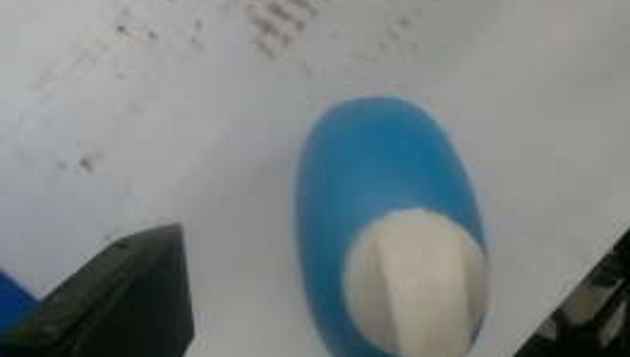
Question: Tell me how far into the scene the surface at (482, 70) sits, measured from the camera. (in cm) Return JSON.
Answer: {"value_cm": 30.3}

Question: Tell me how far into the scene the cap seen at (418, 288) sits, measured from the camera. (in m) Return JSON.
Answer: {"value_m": 0.104}

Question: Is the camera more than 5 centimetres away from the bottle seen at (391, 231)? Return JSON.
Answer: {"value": true}

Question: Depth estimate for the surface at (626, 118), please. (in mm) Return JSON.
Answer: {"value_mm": 304}

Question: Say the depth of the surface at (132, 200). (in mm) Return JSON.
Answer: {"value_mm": 300}

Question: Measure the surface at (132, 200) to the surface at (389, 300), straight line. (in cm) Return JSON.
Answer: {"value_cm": 22.8}

